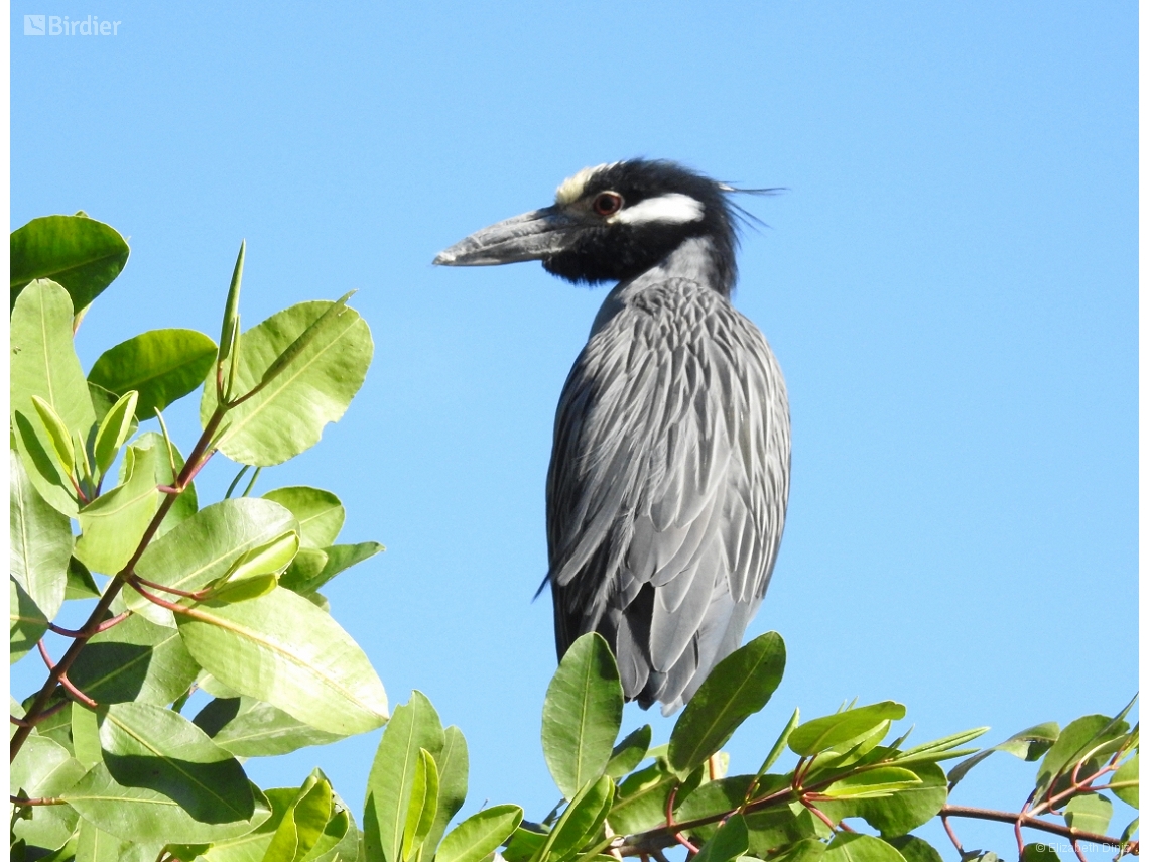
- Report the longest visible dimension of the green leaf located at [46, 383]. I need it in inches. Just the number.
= 6
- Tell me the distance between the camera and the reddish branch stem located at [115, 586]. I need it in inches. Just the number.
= 46
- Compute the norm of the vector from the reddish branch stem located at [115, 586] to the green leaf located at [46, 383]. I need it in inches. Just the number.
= 5
